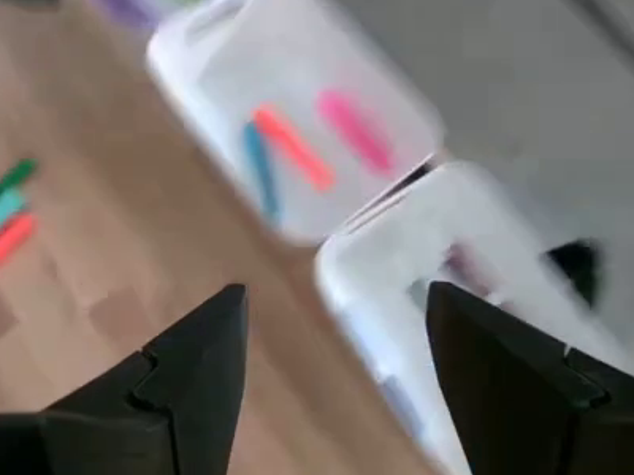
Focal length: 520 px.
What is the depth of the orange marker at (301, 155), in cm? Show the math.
Real span: about 9.0 cm
Endpoints: (256, 110), (330, 184)
Span in pixels = sqrt((330 - 256)^2 + (184 - 110)^2) = 105 px
Distance from the camera = focal length * real span / span in pixels = 520 * 9.0 / 105 = 44.6 cm
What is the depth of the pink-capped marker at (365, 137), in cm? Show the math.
Real span: about 9.2 cm
Endpoints: (323, 91), (392, 167)
Span in pixels = sqrt((392 - 323)^2 + (167 - 91)^2) = 103 px
Distance from the camera = focal length * real span / span in pixels = 520 * 9.2 / 103 = 46.4 cm
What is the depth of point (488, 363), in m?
0.079
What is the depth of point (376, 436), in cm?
38.1
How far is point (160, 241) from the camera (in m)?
0.406
